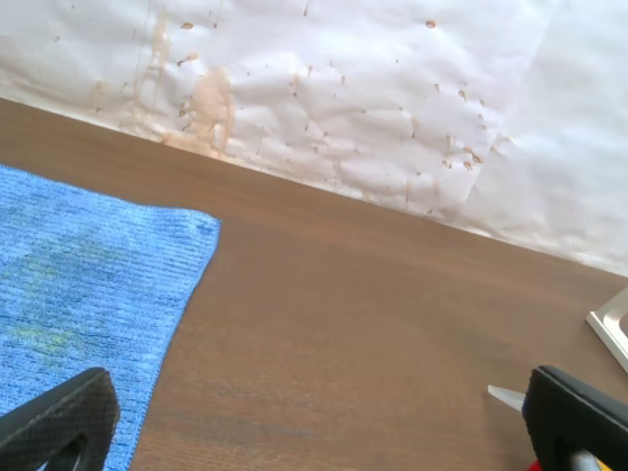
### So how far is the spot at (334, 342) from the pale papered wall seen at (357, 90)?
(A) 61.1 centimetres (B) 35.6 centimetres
B

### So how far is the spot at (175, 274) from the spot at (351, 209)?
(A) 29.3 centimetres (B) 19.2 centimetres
A

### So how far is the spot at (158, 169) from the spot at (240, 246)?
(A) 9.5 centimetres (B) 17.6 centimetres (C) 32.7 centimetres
B

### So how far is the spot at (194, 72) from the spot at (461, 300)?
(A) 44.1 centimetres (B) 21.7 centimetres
A

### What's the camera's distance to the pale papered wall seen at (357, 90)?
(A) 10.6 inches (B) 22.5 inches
B

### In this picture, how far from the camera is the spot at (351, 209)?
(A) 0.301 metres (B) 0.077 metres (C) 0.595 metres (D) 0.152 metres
C

